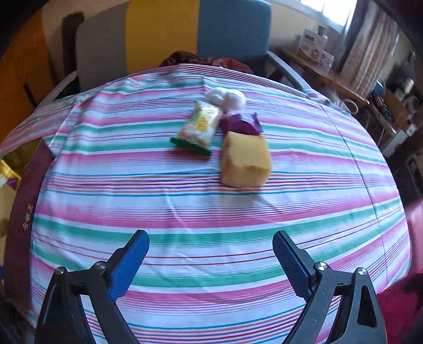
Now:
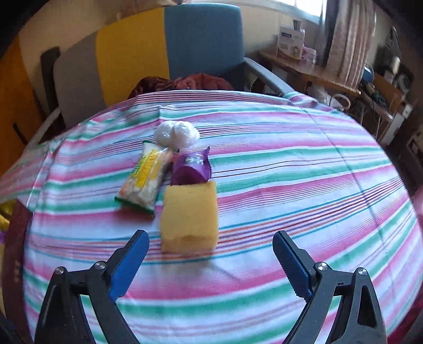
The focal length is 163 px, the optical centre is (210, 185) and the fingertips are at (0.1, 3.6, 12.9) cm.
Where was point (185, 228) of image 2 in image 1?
[249, 161]
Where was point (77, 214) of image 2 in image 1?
[121, 152]
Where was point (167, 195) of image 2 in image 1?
[232, 138]
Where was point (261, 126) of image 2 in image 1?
[288, 109]
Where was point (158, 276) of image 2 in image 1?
[216, 204]
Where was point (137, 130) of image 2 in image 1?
[183, 92]
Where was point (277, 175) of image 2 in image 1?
[302, 145]
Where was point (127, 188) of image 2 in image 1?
[187, 130]
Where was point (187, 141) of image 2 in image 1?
[239, 105]
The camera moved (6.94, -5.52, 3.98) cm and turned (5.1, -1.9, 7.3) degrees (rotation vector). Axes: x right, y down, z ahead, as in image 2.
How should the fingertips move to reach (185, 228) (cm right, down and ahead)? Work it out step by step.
In image 1: (249, 161)
Lens distortion: small
With the camera's turn undone = (249, 161) rotated by (-5.1, 1.9, -7.3) degrees = (252, 170)
Parallax in x = 252 - 185 = 67 px
Pixels from centre = 252 - 210 = 42 px
Depth = (focal length * move right - pixels from centre * move ahead) / parallax = (163 * 6.94 - 42 * 3.98) / 67 = (1131.22 - 167.16) / 67 = 964.06 / 67 = 14.4 cm
Right of the camera = (x - centre x) * depth / focal length = (185 - 210) * 14.4 / 163 = -2.2 cm
Down from the camera = (y - centre y) * depth / focal length = (228 - 185) * 14.4 / 163 = 3.8 cm
Offset = (right, down, depth) - fingertips = (-2.2, 3.8, 14.4) - (0.1, 3.6, 12.9) = (-2.3, 0.2, 1.5) cm
Between the fingers? maybe
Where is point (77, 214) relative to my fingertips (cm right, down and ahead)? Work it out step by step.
In image 1: (121, 152)
Lens distortion: too large to triangulate
Estimated depth ~ 17.9 cm
Right of the camera ~ -19.8 cm
Down from the camera ~ 4.3 cm
Offset = (right, down, depth) - fingertips = (-19.8, 4.3, 17.9) - (0.1, 3.6, 12.9) = (-19.9, 0.7, 5.0) cm
Between the fingers? no
